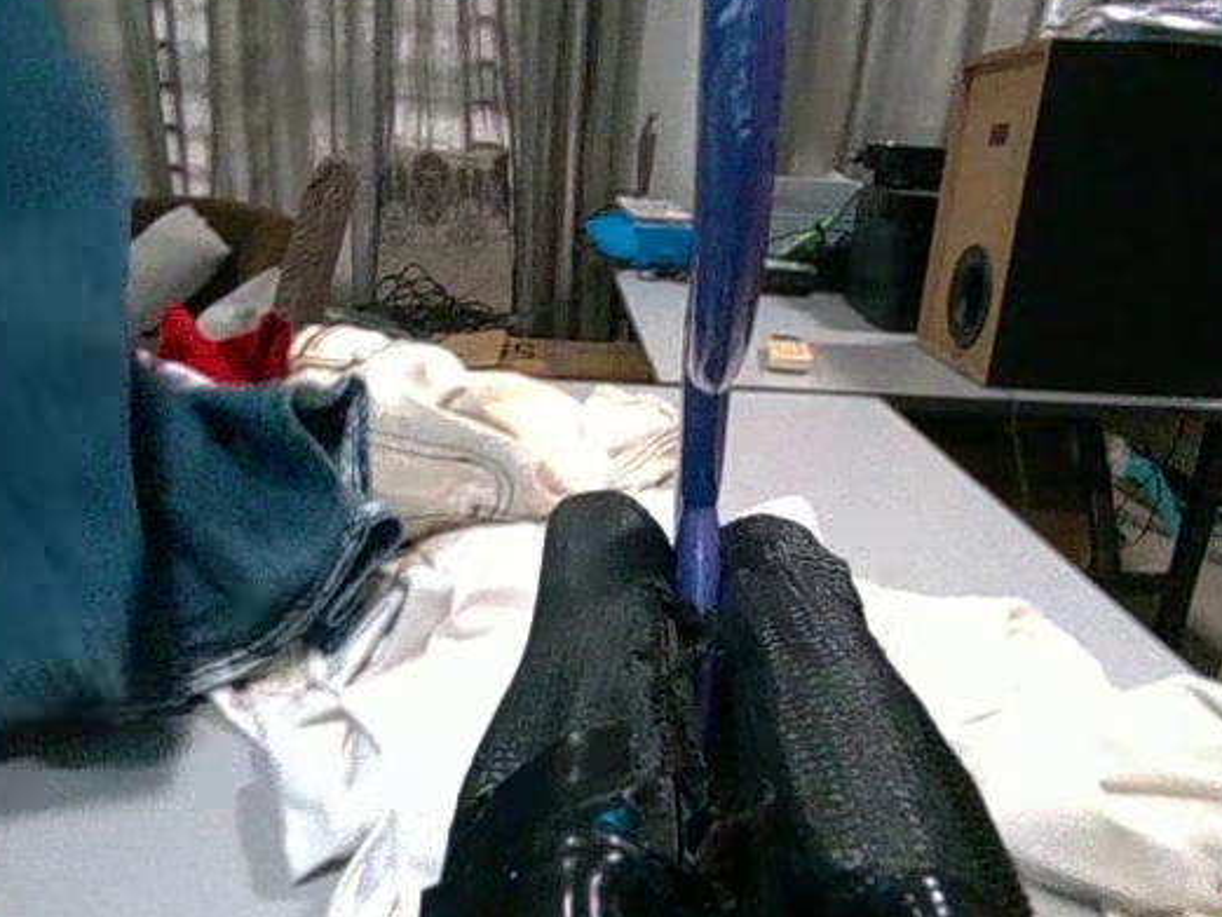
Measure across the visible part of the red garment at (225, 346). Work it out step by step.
Real size ≈ 6.9 cm
Opposite edges: (160, 343), (289, 350)
Size in the image = sqrt((289 - 160)^2 + (350 - 343)^2) = 129 px
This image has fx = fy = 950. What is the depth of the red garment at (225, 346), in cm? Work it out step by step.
Distance = focal length * real size / size in the image = 950 * 6.9 / 129 = 50.8 cm
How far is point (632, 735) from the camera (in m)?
0.061
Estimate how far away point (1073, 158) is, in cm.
87.9
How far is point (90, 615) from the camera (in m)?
0.324
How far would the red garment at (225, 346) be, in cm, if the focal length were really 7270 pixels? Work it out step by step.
Distance = focal length * real size / size in the image = 7270 * 6.9 / 129 = 388.9 cm
